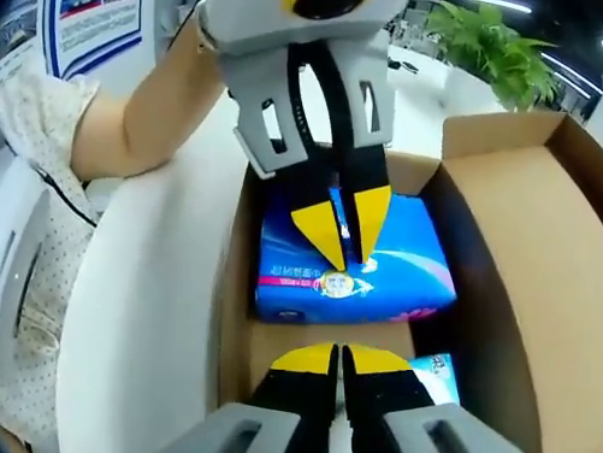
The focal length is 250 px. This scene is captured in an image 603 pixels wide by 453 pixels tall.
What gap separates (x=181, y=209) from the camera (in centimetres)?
23.9

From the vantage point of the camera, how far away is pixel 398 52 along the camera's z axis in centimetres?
109.2

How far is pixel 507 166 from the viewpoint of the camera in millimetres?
158

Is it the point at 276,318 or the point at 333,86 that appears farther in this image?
the point at 276,318

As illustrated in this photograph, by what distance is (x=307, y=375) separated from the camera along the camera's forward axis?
0.245ft

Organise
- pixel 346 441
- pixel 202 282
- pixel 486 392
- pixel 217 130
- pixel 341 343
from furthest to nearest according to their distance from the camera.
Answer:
pixel 217 130 > pixel 202 282 > pixel 341 343 > pixel 346 441 > pixel 486 392

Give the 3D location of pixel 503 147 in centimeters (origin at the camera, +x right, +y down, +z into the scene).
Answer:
(17.9, -7.3, 16.5)

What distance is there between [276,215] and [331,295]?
65 mm

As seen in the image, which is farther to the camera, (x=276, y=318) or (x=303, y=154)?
(x=276, y=318)

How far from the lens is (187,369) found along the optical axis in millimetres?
149

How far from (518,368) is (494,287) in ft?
0.18

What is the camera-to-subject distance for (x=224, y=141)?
0.32 metres

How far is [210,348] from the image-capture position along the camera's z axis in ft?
0.53

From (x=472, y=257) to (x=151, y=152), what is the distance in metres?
0.32

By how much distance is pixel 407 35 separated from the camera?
14.285 feet

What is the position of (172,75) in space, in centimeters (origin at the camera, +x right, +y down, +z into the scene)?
(-12.5, -14.0, 18.3)

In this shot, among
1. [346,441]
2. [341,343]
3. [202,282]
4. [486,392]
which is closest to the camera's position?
[486,392]

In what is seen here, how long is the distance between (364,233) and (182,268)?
0.16 metres

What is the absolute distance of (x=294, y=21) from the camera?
72 millimetres

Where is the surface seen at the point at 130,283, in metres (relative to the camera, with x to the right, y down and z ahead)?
(-0.153, 0.049, 0.182)

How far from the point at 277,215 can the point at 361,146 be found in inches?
3.00

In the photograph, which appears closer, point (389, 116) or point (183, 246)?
point (389, 116)

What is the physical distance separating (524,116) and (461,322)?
18.5 cm
